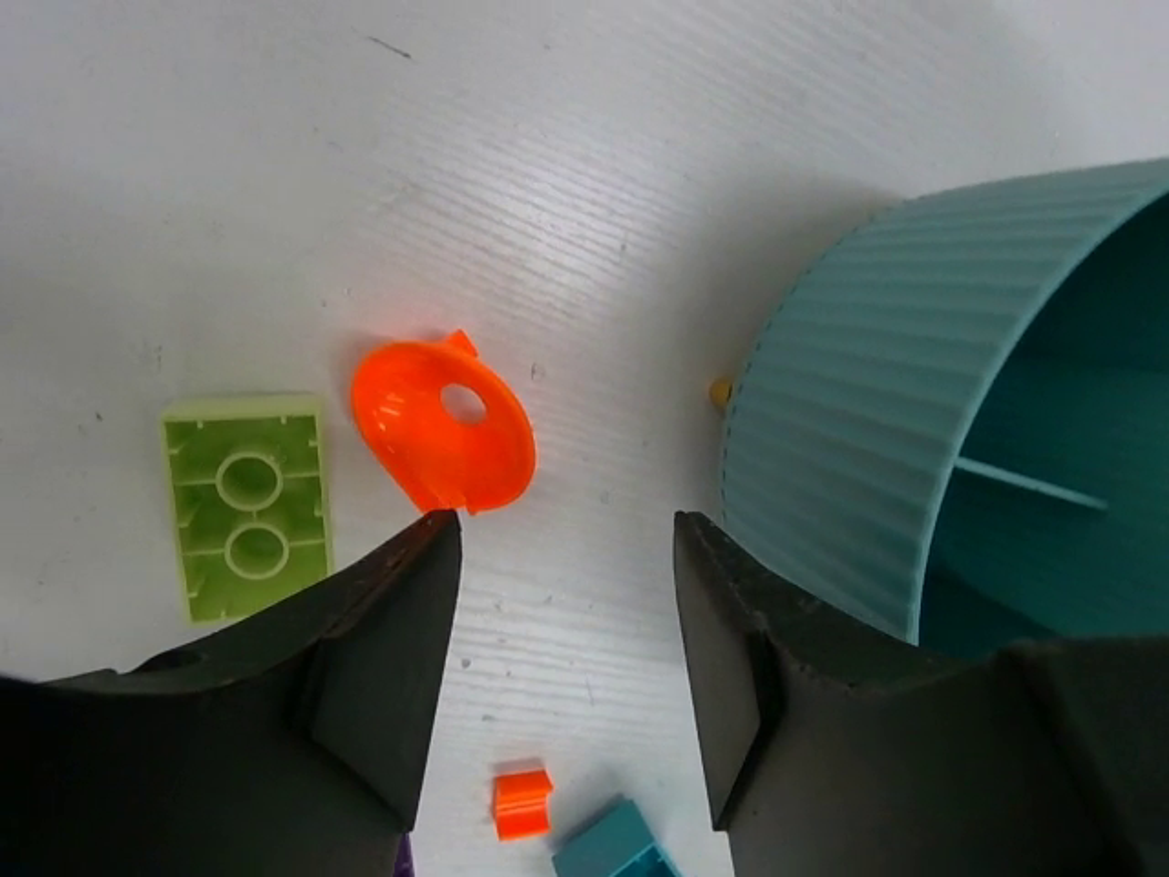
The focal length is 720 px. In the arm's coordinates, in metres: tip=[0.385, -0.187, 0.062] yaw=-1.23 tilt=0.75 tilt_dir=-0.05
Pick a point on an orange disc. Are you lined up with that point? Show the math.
Orange disc: at (452, 455)
Going straight down, the gripper lands at: (533, 498)
Gap right in the image ≈ -0.016 m
Gap up in the image ≈ 0.009 m
Image right, in the arm's axes = (cos(yaw), sin(yaw)) = (cos(-1.23), sin(-1.23)) = (0.334, -0.942)
Image up, in the arm's axes = (-sin(yaw), cos(yaw)) = (0.942, 0.334)
Move = gap right × image right + gap up × image up = -0.016 × (0.334, -0.942) + 0.009 × (0.942, 0.334) = (0.003, 0.018) m
Target = tip + move = (0.385, -0.187) + (0.003, 0.018) = (0.388, -0.169) m
Length of the move = √(0.003² + 0.018²) = 0.018 m
Lined up (within 0.02 m)? 0.018 < 0.02, so yes
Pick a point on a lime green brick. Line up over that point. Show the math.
Lime green brick: at (245, 470)
Going straight down, the gripper lands at: (533, 498)
Gap right in the image ≈ -0.062 m
Gap up in the image ≈ 0.011 m
Image right, in the arm's axes = (cos(yaw), sin(yaw)) = (cos(-1.23), sin(-1.23)) = (0.334, -0.942)
Image up, in the arm's axes = (-sin(yaw), cos(yaw)) = (0.942, 0.334)
Move = gap right × image right + gap up × image up = -0.062 × (0.334, -0.942) + 0.011 × (0.942, 0.334) = (-0.010, 0.062) m
Target = tip + move = (0.385, -0.187) + (-0.010, 0.062) = (0.375, -0.125) m
Length of the move = √((-0.010)² + 0.062²) = 0.063 m
Already lined up (within 0.02 m)? 0.063 ≥ 0.02, so no
